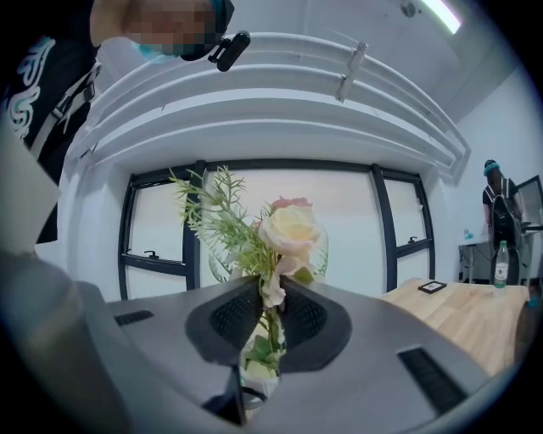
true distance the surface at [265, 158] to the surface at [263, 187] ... 261 millimeters
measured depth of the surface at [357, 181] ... 1121 millimeters
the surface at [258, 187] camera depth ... 1062 millimeters
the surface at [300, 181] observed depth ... 1090 millimeters
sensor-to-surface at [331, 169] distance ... 1121 millimeters
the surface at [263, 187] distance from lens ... 1064 millimeters
